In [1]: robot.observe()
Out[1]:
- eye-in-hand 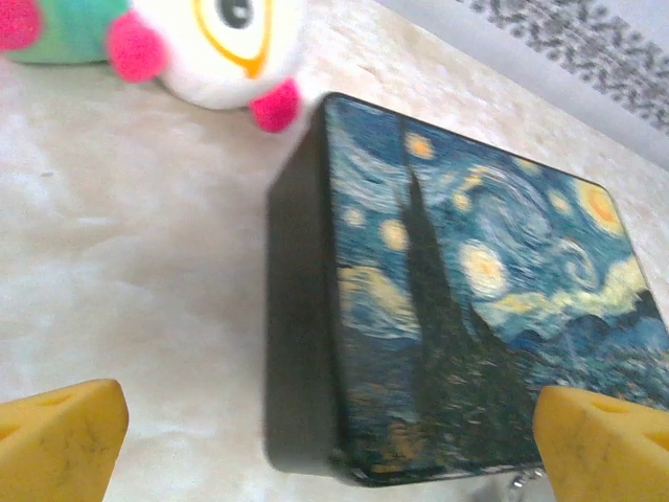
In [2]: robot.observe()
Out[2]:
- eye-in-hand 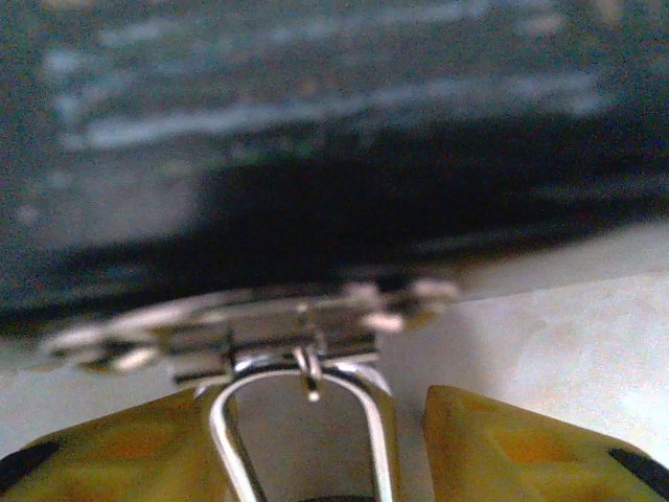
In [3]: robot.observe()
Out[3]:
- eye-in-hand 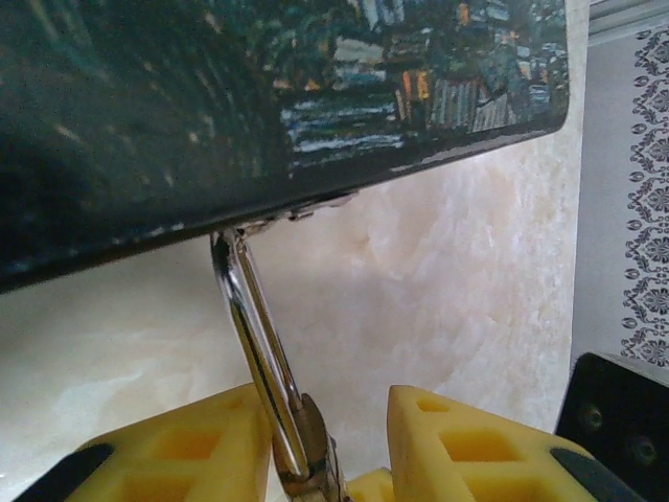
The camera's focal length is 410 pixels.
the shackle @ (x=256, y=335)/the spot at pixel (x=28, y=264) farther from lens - the shackle @ (x=256, y=335)
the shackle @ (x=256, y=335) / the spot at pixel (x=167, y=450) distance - 2.4 cm
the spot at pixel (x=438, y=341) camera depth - 25.0 cm
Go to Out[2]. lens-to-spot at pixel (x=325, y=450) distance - 9.4 cm
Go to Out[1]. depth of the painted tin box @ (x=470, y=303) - 19.2 cm
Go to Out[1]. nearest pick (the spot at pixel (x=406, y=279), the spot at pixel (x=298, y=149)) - the spot at pixel (x=406, y=279)
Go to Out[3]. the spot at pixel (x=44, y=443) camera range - 10.6 cm
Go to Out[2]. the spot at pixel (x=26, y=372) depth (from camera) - 9.9 cm
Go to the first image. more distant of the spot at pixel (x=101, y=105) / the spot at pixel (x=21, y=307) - the spot at pixel (x=101, y=105)
